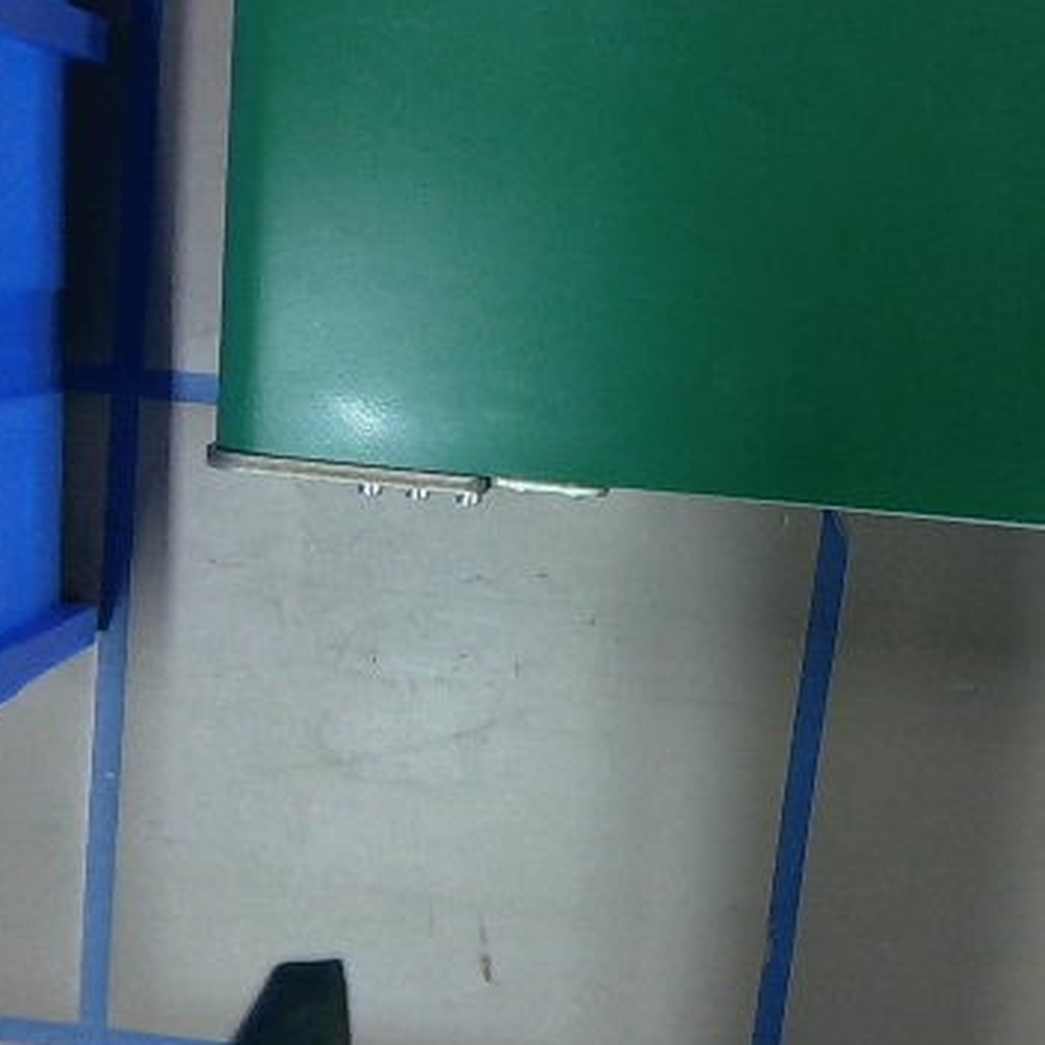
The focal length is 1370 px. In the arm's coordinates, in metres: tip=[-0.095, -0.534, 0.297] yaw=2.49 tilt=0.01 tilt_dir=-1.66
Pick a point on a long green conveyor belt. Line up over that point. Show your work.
Long green conveyor belt: at (617, 208)
Spot straight below the gripper: (722, 568)
Gap right in the image: about -0.029 m
Gap up in the image: about 0.112 m
Image right, in the arm's axes = (cos(yaw), sin(yaw)) = (cos(2.49), sin(2.49)) = (-0.795, 0.606)
Image up, in the arm's axes = (-sin(yaw), cos(yaw)) = (-0.606, -0.795)
Move = gap right * image right + gap up * image up = -0.029 * (-0.795, 0.606) + 0.112 * (-0.606, -0.795) = (-0.045, -0.107) m
Goal = tip + move = (-0.095, -0.534) + (-0.045, -0.107) = (-0.140, -0.641) m
Length of the move = sqrt((-0.045)^2 + (-0.107)^2) = 0.116 m
Lined up before the move (within 0.02 m)? 0.116 >= 0.02, so no
